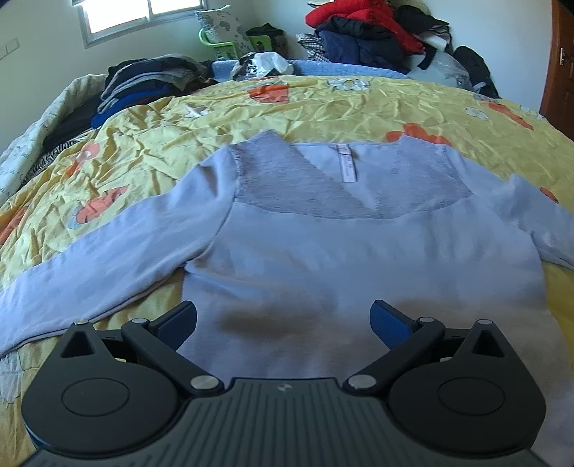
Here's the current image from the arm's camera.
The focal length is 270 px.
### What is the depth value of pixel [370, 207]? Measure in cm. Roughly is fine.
Depth: 22 cm.

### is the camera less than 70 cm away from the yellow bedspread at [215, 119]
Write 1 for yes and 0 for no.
1

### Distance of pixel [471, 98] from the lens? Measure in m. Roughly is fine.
It's roughly 0.48 m from the lens.

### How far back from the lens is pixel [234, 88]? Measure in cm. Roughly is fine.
Around 56 cm.

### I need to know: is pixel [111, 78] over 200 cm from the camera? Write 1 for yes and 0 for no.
0

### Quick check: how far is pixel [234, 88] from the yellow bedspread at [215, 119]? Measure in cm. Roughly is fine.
It comes to 23 cm.

